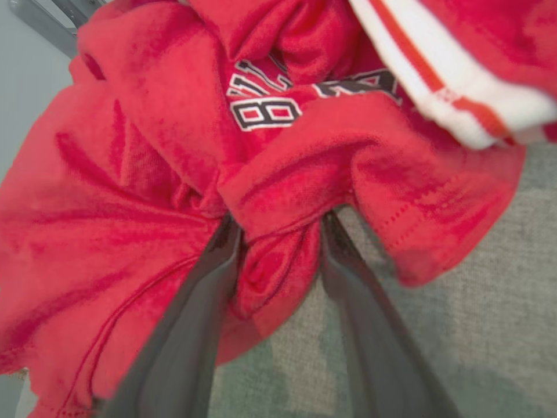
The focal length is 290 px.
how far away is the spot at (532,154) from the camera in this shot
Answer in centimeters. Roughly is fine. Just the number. 9
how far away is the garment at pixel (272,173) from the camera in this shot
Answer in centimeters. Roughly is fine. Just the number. 8
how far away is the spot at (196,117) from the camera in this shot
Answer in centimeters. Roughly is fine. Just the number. 9
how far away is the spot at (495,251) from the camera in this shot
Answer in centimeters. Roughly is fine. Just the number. 8
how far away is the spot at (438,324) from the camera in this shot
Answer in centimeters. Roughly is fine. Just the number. 8
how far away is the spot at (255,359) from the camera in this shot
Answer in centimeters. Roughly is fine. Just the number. 10
